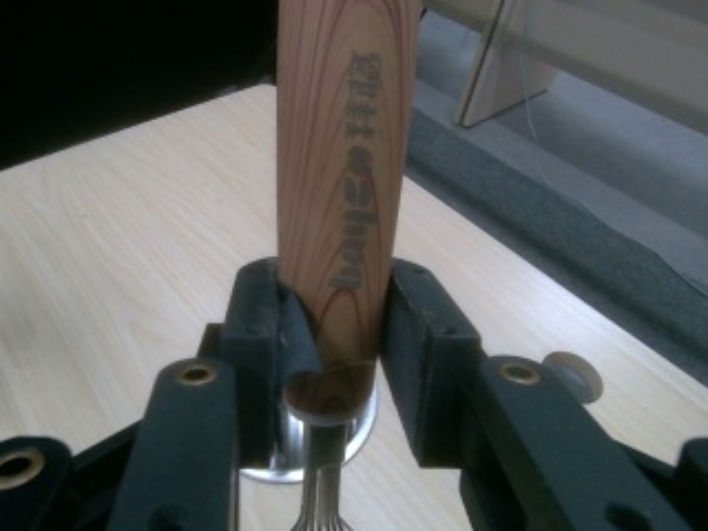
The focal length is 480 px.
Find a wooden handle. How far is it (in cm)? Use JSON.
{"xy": [348, 38], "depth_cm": 7.5}
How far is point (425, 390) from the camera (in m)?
0.077
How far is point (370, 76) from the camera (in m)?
0.077
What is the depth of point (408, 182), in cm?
56.1
